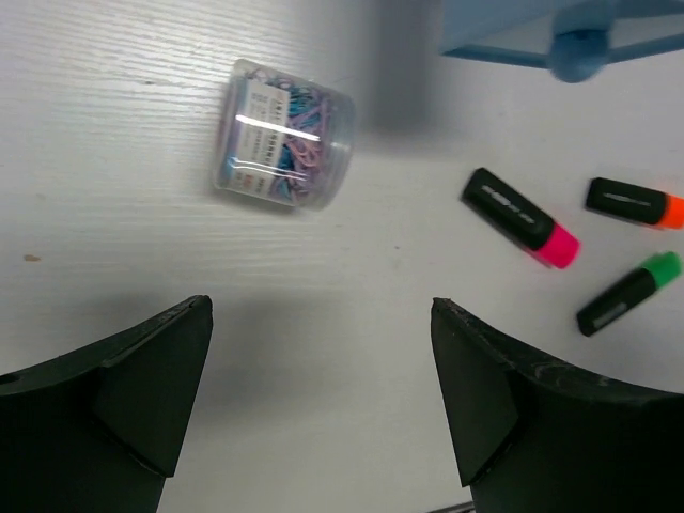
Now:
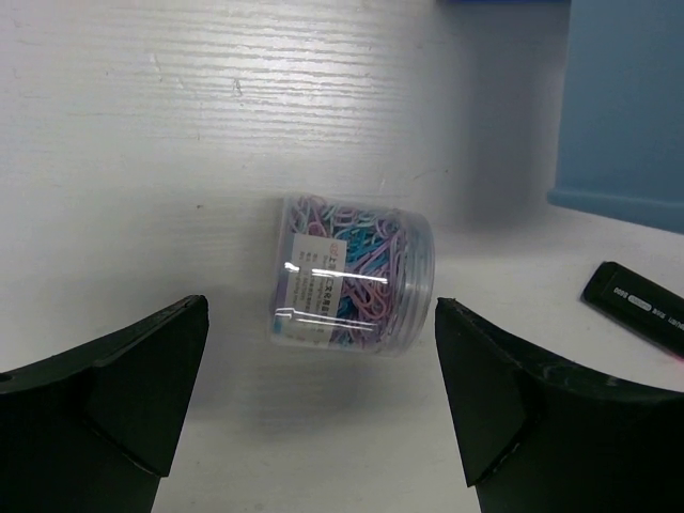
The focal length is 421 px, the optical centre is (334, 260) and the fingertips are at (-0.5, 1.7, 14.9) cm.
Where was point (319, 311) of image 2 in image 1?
[263, 160]
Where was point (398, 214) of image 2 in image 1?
[326, 89]
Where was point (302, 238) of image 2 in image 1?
[255, 83]
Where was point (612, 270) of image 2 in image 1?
[482, 174]
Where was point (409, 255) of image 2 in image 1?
[336, 119]
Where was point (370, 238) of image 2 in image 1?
[305, 103]
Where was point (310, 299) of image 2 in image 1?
[257, 147]
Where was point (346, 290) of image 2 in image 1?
[287, 139]
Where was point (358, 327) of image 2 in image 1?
[293, 177]
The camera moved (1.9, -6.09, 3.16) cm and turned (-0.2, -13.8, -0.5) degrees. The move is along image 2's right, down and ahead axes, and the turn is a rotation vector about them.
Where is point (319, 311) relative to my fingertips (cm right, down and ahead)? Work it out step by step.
Same point in image 1: (263, 160)
Lens distortion: small
With the camera's turn undone = (263, 160) rotated by (0.2, 13.8, 0.5) degrees = (366, 159)
Disparity in y = 159 - 311 = -152 px
Pixels from centre = 159 - 260 = -101 px
Depth = (focal length * move down - pixels from centre * move ahead) / disparity = (421 * (-6.09) - (-101) * 3.16) / (-152) = (-2563.89 - (-319.16)) / (-152) = -2244.73 / (-152) = 14.8 cm
Right of the camera = (x - centre x) * depth / focal length = (319 - 334) * 14.8 / 421 = -0.5 cm
Down from the camera = (y - centre y) * depth / focal length = (311 - 260) * 14.8 / 421 = 1.8 cm
From the fingertips = (right, down, depth) - fingertips = (-0.5, 1.8, 14.8) - (-0.5, 1.7, 14.9) = (0.0, 0.1, -0.1) cm
Is that point where the fingertips would close? yes
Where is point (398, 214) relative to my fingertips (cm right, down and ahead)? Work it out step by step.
Same point in image 1: (326, 89)
Lens distortion: small
With the camera's turn undone = (326, 89) rotated by (0.2, 13.8, 0.5) degrees = (431, 83)
Disparity in y = 83 - 214 = -131 px
Pixels from centre = 83 - 260 = -177 px
Depth = (focal length * move down - pixels from centre * move ahead) / disparity = (421 * (-6.09) - (-177) * 3.16) / (-131) = (-2563.89 - (-559.32)) / (-131) = -2004.57 / (-131) = 15.3 cm
Right of the camera = (x - centre x) * depth / focal length = (398 - 334) * 15.3 / 421 = 2.3 cm
Down from the camera = (y - centre y) * depth / focal length = (214 - 260) * 15.3 / 421 = -1.7 cm
From the fingertips = (right, down, depth) - fingertips = (2.3, -1.7, 15.3) - (-0.5, 1.7, 14.9) = (2.8, -3.4, 0.4) cm
Is that point where the fingertips would close? no
